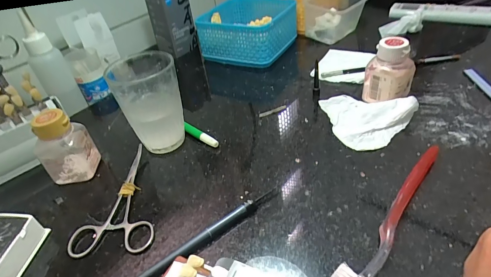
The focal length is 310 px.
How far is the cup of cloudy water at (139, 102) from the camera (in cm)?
32.8
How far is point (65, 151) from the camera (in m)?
0.29
